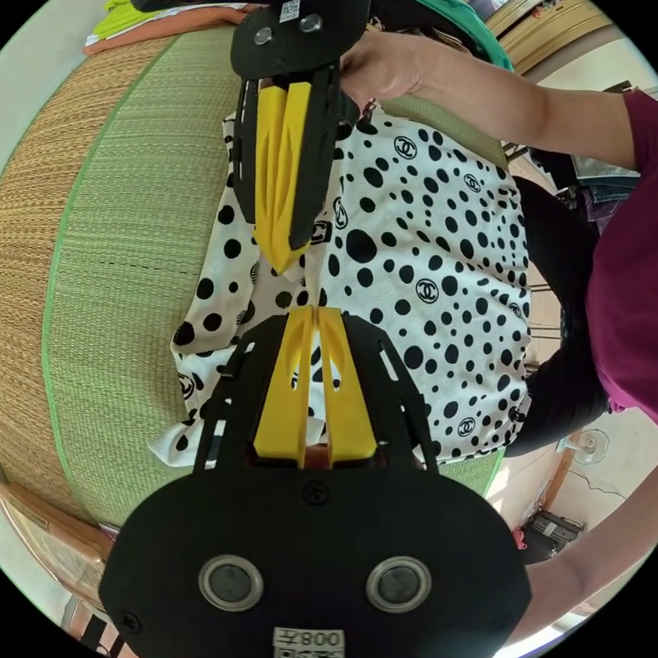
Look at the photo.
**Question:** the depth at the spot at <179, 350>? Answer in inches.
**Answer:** Its depth is about 7.1 inches.

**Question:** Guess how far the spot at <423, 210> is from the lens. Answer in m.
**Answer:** Maybe 0.259 meters.

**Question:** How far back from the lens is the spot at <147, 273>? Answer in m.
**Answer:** That's 0.176 meters.

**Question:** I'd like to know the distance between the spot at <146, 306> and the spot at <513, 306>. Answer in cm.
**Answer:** Looks like 48.7 centimeters.

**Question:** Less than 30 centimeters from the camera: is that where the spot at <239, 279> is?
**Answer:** yes

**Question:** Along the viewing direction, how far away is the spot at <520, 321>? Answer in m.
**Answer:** Estimated at 0.303 meters.

